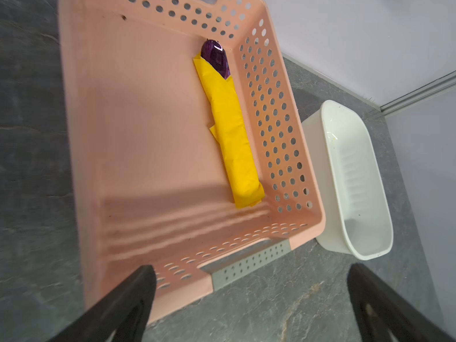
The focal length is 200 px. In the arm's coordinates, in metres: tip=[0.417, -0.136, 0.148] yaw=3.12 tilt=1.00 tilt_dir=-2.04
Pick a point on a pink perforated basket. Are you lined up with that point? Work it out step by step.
Pink perforated basket: at (269, 115)
Going straight down, the gripper lands at: (203, 271)
Offset right in the picture ≈ 0.093 m
Offset up in the picture ≈ 0.176 m
Picture right, in the arm's axes = (cos(yaw), sin(yaw)) = (cos(3.12), sin(3.12)) = (-1.000, 0.022)
Picture up, in the arm's axes = (-sin(yaw), cos(yaw)) = (-0.022, -1.000)
Move = offset right × picture right + offset up × picture up = 0.093 × (-1.000, 0.022) + 0.176 × (-0.022, -1.000) = (-0.097, -0.174) m
Target = tip + move = (0.417, -0.136) + (-0.097, -0.174) = (0.320, -0.310) m
Length of the move = √((-0.097)² + (-0.174)²) = 0.199 m
Lined up (within 0.02 m)? 0.199 ≥ 0.02, so no
